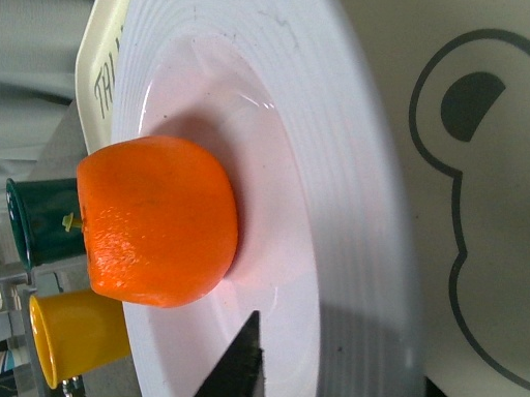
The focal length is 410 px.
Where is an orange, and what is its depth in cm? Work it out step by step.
Location: (154, 194)
Opposite edges: (148, 136), (170, 307)
Span in pixels = √((170 - 148)² + (307 - 136)²) = 172 px
True span ≈ 6.9 cm
Depth = focal length · true span / span in pixels = 410 · 6.9 / 172 = 16.4 cm
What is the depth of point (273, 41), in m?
0.088
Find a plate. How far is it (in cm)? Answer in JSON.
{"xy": [329, 267], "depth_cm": 7.8}
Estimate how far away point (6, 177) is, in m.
0.629
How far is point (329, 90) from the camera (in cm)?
7.3
